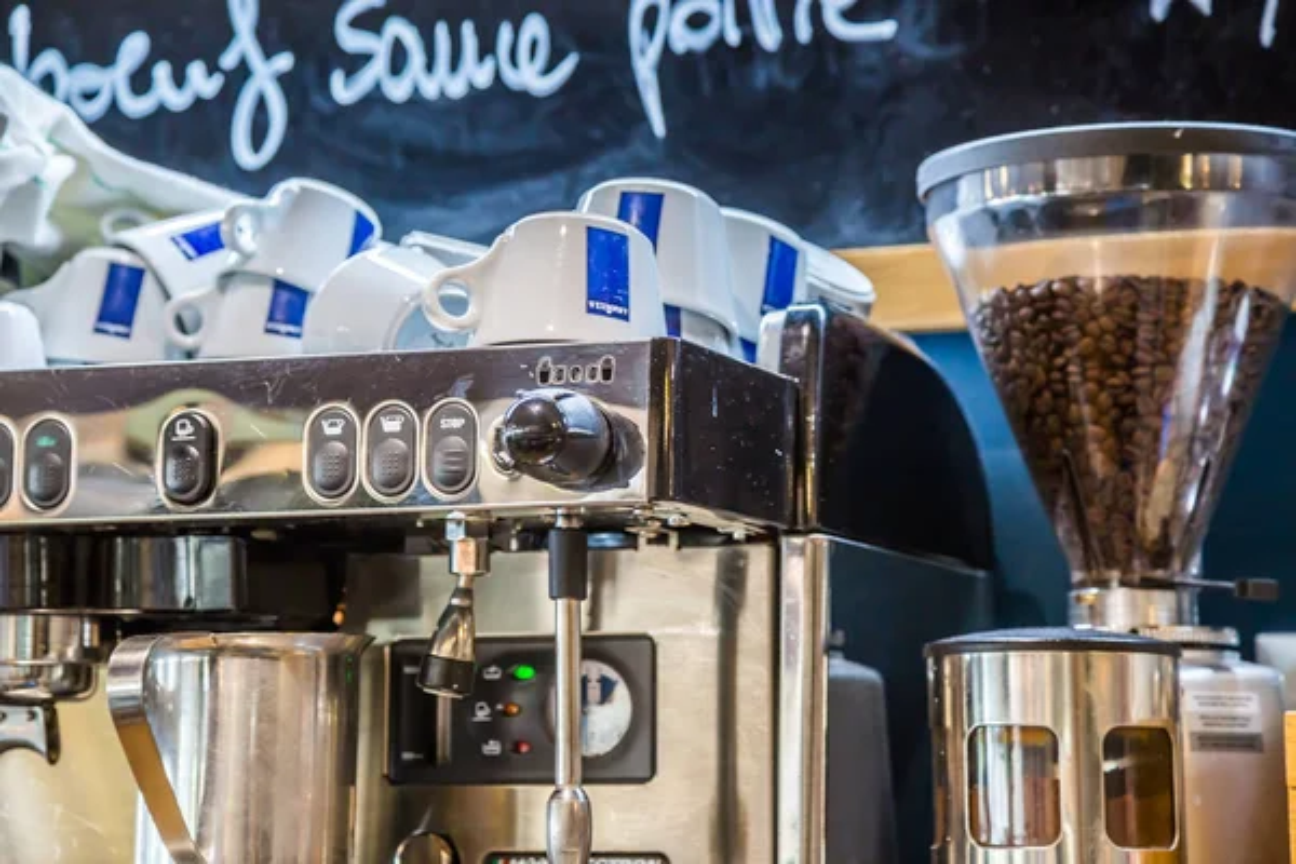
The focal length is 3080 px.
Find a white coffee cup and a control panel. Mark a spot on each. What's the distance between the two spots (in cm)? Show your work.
White coffee cup: pixel (556, 284), depth ≈ 146.1 cm
Control panel: pixel (525, 716), depth ≈ 152.9 cm
Offset across the image ≈ 21.2 cm
Depth offset = 152.9 − 146.1 = 6.8 cm
Total distance = √(offset across the image² + depth offset²) = √(21.2² + 6.8²) = 22.3 cm
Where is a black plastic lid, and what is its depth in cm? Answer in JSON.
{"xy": [1048, 642], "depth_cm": 142.1}
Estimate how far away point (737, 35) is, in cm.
203.5
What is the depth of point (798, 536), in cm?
148.8
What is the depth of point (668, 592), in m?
1.51
